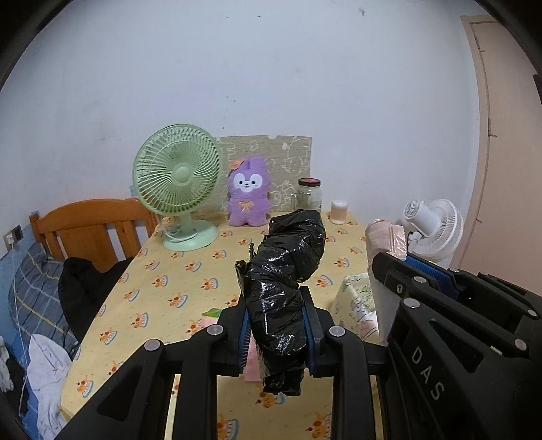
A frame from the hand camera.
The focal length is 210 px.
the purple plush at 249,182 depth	63 centimeters.
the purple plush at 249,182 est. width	13 centimeters.
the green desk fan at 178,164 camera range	40 centimeters.
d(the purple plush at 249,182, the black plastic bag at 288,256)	56 centimeters.
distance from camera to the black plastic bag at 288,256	11 centimeters.
